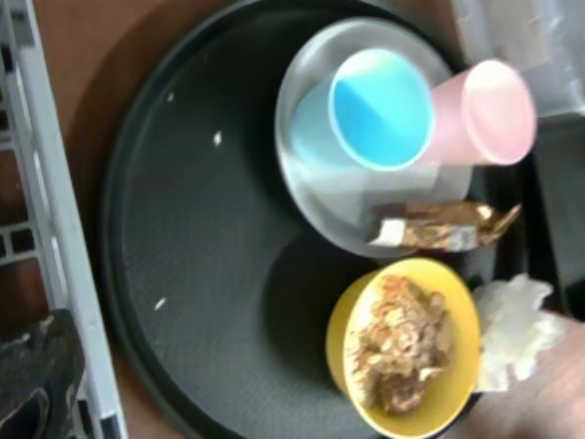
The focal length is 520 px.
From the wrist camera's view, which side of the foil wrapper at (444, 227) faces away from the gripper: left or right?
right

If the wrist turned the camera away from the bowl at (433, 406), would it be turning left or right?
left

